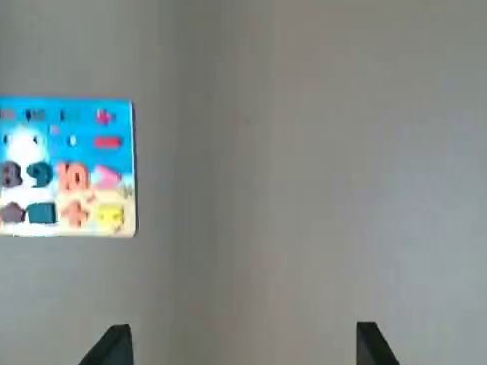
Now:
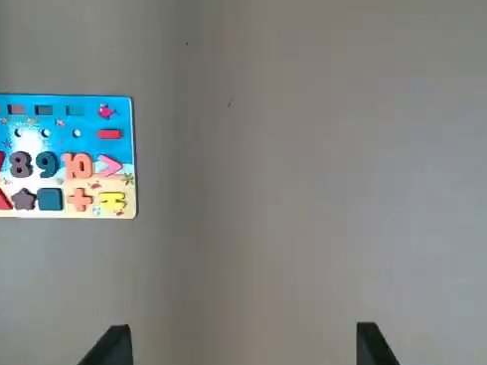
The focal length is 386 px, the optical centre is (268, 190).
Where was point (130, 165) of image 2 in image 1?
[130, 176]
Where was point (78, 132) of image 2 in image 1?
[72, 140]
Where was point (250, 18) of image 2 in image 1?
[264, 15]
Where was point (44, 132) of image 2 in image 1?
[35, 140]
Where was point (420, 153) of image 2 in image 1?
[450, 166]
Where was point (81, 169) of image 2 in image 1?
[76, 181]
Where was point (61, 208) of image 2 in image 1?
[53, 222]
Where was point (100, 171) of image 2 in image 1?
[97, 183]
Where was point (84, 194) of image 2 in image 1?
[79, 208]
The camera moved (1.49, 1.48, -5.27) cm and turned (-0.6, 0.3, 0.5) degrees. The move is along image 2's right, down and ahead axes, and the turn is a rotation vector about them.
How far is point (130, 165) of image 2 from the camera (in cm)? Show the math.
Match in image 1: (130, 176)
Lens distortion: small
Corrected for the turn = (130, 176) rotated by (0.6, -0.3, -0.5) degrees = (128, 173)
Parallax in y = 173 - 165 = 8 px, too small to triangulate
Estimated depth: about 55.9 cm
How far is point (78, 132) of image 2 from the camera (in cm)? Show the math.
Match in image 1: (72, 140)
Lens distortion: small
Corrected for the turn = (72, 140) rotated by (0.6, -0.3, -0.5) degrees = (69, 137)
Parallax in x = 69 - 78 = -9 px, too small to triangulate
Estimated depth: about 55.2 cm
